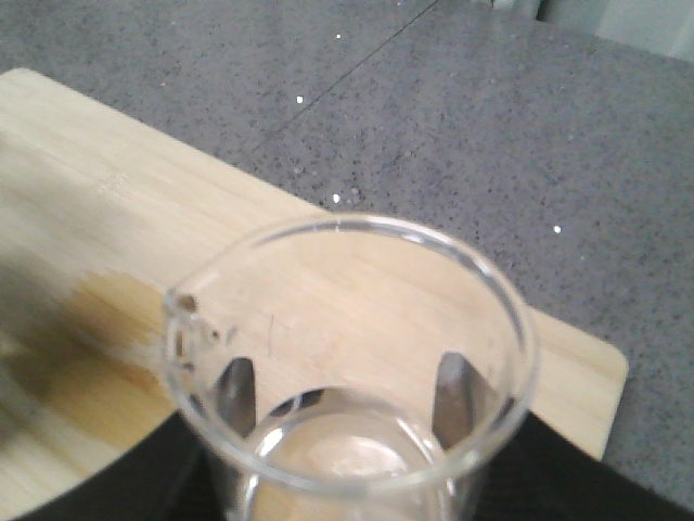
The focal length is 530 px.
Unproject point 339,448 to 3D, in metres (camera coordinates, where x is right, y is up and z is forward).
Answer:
(-0.002, -0.030, 0.080)

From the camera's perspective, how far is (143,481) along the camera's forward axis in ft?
0.23

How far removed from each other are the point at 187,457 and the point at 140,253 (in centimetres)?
17.6

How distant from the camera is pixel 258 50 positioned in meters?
0.40

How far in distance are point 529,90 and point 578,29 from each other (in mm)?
152

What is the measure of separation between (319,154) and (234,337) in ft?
0.79

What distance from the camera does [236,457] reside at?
0.08 metres

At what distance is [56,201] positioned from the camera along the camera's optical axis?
0.26 m

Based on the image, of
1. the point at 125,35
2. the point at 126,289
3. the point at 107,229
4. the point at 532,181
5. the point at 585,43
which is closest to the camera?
the point at 126,289

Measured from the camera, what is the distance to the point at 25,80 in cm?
32.3

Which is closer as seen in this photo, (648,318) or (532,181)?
(648,318)

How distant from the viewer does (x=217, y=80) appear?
37.0 cm

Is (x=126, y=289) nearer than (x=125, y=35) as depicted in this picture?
Yes

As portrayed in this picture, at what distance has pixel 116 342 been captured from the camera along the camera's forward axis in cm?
20.3

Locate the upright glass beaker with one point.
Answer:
(347, 358)

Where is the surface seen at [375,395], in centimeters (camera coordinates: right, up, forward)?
(0.4, -2.5, 8.9)

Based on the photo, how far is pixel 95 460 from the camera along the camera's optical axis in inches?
6.78

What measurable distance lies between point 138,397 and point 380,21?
0.37 metres
